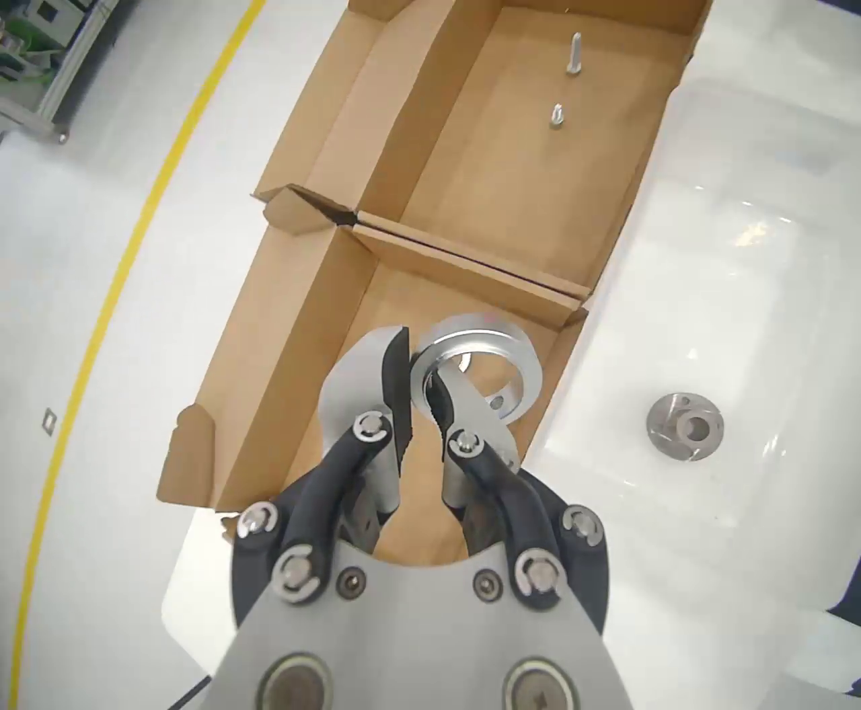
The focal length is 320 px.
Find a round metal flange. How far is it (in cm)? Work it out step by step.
Position in the image: (683, 425)
Edges: (685, 392), (685, 460)
Apparent span = 460 − 392 = 68 px
Physical span ≈ 5.5 cm
Depth = focal length × physical span ÷ apparent span = 320 × 5.5 ÷ 68 = 25.9 cm
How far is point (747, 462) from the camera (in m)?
0.25
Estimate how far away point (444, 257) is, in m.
0.26
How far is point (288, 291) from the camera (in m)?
0.34
